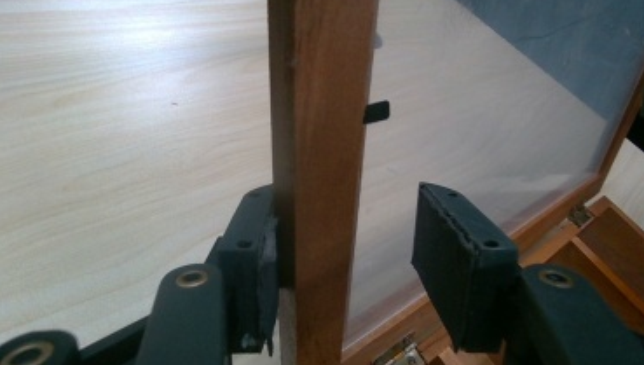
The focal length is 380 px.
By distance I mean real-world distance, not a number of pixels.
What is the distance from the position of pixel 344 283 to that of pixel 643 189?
455 mm

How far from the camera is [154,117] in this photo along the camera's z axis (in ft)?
0.80

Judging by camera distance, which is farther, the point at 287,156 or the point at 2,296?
the point at 2,296

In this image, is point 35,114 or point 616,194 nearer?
point 35,114

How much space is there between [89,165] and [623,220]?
0.33 metres

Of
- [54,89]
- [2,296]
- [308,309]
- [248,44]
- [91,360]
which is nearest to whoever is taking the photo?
[91,360]

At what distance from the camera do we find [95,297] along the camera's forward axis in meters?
0.17

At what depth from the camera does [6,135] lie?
0.20m

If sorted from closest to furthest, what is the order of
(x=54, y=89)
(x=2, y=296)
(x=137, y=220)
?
(x=2, y=296) < (x=137, y=220) < (x=54, y=89)

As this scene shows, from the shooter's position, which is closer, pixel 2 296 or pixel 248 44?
pixel 2 296

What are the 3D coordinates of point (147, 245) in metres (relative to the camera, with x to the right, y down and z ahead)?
(-0.089, 0.032, 0.189)

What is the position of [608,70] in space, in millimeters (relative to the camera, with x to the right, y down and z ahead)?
(142, -56, 192)

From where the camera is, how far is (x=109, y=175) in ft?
0.68

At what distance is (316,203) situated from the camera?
7.6 centimetres

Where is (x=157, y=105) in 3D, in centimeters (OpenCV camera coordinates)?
(-10.9, -5.1, 25.0)

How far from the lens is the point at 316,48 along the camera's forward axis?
6.1cm

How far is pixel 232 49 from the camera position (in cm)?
31.5

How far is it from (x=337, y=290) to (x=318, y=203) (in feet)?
0.09

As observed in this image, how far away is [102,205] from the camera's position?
0.637 ft

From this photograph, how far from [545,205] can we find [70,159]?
0.27 metres

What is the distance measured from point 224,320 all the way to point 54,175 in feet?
0.62

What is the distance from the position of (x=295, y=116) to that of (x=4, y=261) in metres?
0.17

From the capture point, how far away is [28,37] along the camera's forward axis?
0.817ft
